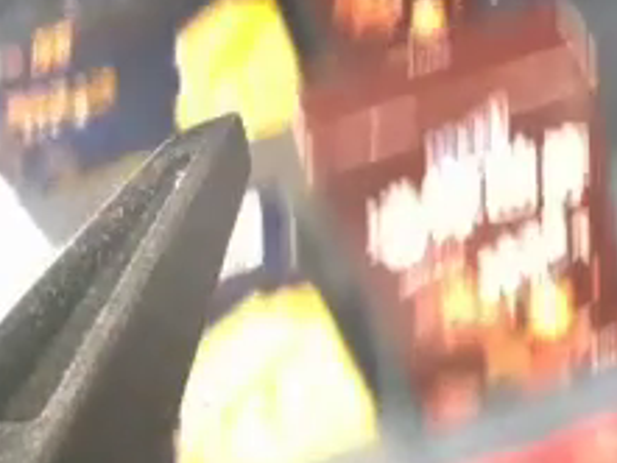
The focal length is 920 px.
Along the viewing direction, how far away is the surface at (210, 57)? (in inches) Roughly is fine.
That's 19 in.
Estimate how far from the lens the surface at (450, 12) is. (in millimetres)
The depth is 478 mm.
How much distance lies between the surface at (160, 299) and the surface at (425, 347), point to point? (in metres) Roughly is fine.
0.22 m or so.
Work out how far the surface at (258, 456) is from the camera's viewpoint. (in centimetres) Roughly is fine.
Maybe 34 cm.
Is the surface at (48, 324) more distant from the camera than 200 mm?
No.
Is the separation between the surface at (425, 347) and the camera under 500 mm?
Yes.
